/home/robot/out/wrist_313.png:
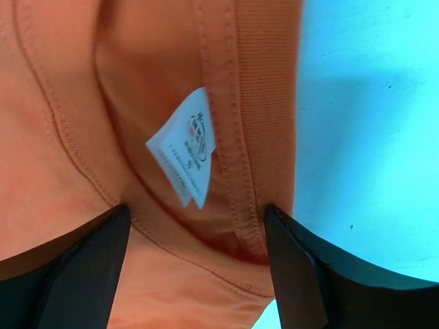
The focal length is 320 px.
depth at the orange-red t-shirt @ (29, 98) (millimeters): 114
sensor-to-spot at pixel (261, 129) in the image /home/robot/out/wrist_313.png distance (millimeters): 115
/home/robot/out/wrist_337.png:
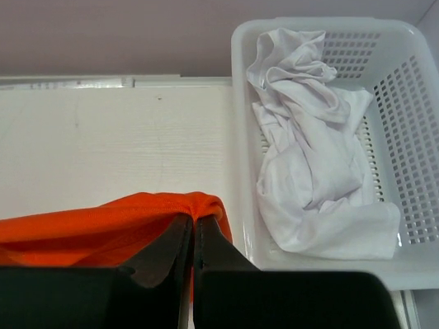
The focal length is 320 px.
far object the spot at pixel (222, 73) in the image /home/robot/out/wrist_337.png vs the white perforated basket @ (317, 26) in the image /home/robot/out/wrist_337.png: spot at pixel (222, 73) in the image /home/robot/out/wrist_337.png
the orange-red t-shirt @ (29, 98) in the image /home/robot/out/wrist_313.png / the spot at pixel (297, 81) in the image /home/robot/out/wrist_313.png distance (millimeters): 94
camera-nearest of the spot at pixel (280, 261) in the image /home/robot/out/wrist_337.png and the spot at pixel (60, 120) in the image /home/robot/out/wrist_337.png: spot at pixel (280, 261) in the image /home/robot/out/wrist_337.png
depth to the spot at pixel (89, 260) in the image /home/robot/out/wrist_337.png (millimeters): 156
